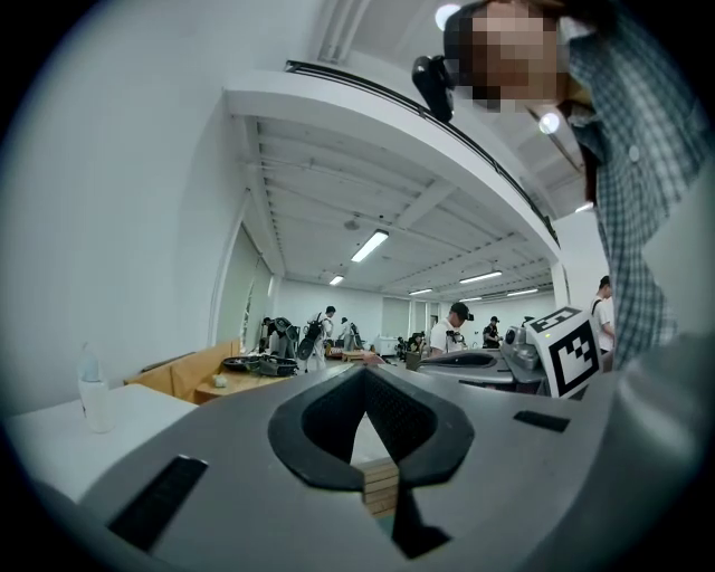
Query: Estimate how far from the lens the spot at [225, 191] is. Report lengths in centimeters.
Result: 111.2
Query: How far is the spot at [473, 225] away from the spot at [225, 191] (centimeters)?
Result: 307.0
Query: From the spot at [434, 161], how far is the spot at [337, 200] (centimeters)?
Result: 128.1
